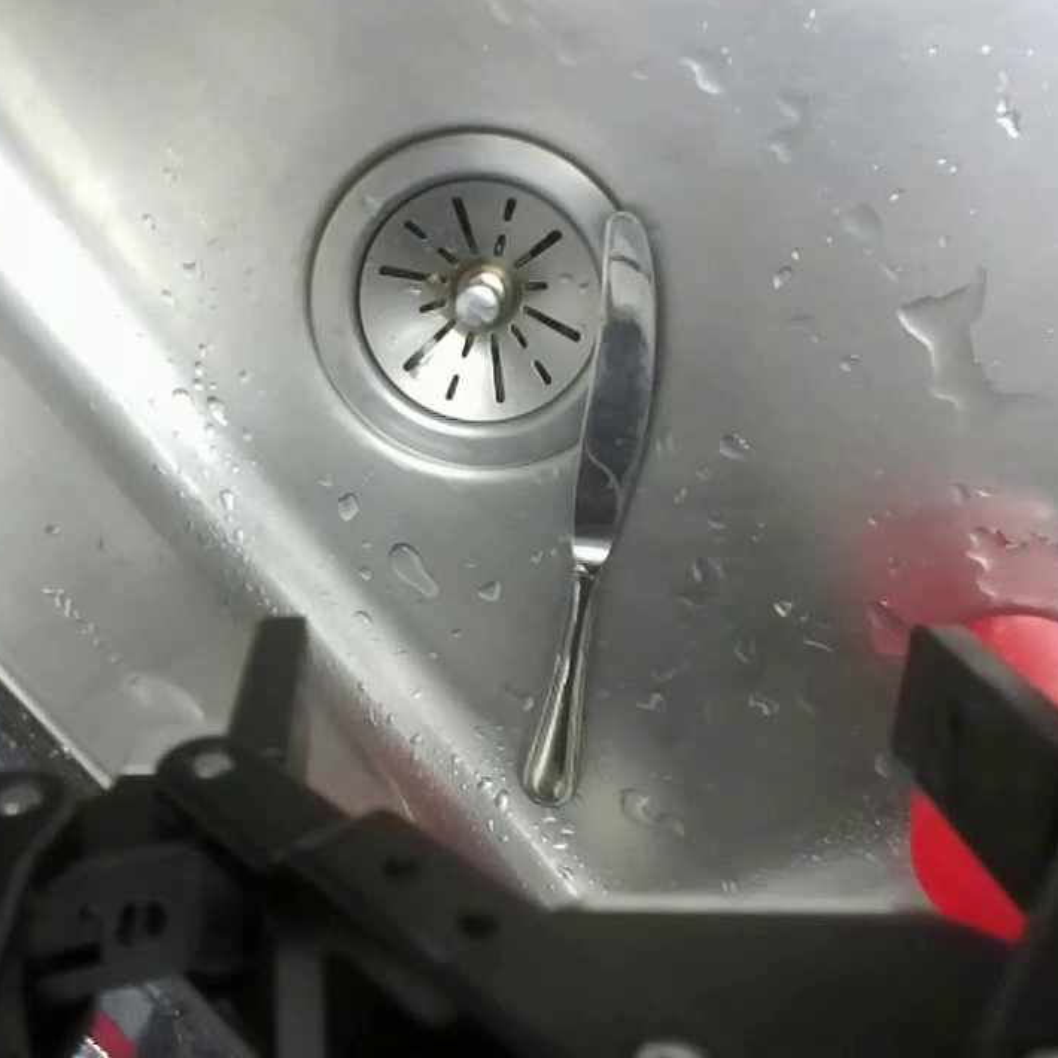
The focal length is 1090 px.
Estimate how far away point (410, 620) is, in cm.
41.3
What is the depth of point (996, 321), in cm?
31.6
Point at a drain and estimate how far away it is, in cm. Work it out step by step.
Position in the image: (452, 273)
Opposite edges: (430, 456), (478, 133)
Size in pixels = √((478 - 430)² + (456 - 133)²) = 327 px
Physical size ≈ 10.9 cm
Depth = focal length × physical size / size in pixels = 1090 × 10.9 / 327 = 36.3 cm
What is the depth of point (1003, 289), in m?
0.312
